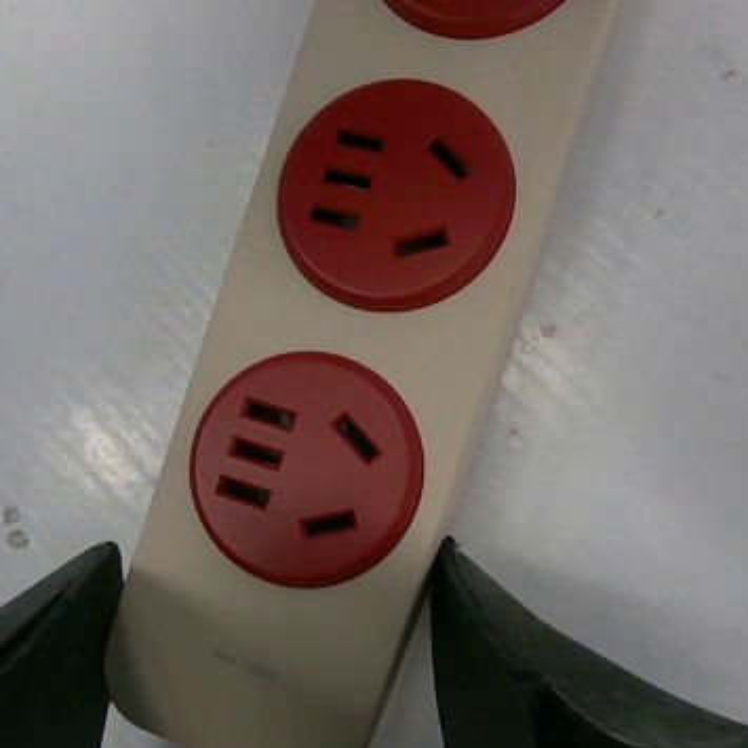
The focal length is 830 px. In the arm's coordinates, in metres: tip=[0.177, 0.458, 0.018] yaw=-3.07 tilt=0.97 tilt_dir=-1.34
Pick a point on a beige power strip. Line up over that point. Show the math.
Beige power strip: at (260, 673)
Going straight down, the gripper lands at: (274, 570)
Offset right in the image: about 0.004 m
Offset up in the image: about -0.014 m
Image right, in the arm's axes = (cos(yaw), sin(yaw)) = (cos(-3.07), sin(-3.07)) = (-0.997, -0.072)
Image up, in the arm's axes = (-sin(yaw), cos(yaw)) = (0.072, -0.997)
Move = offset right * image right + offset up * image up = 0.004 * (-0.997, -0.072) + (-0.014) * (0.072, -0.997) = (-0.005, 0.014) m
Goal = tip + move = (0.177, 0.458) + (-0.005, 0.014) = (0.172, 0.472) m
Distance to move = sqrt((-0.005)^2 + 0.014^2) = 0.015 m
Lined up before moving (within 0.02 m)? 0.015 < 0.02, so yes
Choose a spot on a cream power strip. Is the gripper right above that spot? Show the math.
Cream power strip: at (401, 207)
Going straight down, the gripper lands at: (274, 570)
Offset right in the image: about 0.026 m
Offset up in the image: about 0.056 m
Image right, in the arm's axes = (cos(yaw), sin(yaw)) = (cos(-3.07), sin(-3.07)) = (-0.997, -0.072)
Image up, in the arm's axes = (-sin(yaw), cos(yaw)) = (0.072, -0.997)
Move = offset right * image right + offset up * image up = 0.026 * (-0.997, -0.072) + 0.056 * (0.072, -0.997) = (-0.022, -0.058) m
Goal = tip + move = (0.177, 0.458) + (-0.022, -0.058) = (0.155, 0.400) m
Distance to move = sqrt((-0.022)^2 + (-0.058)^2) = 0.062 m
Lined up (within 0.02 m)? 0.062 >= 0.02, so no
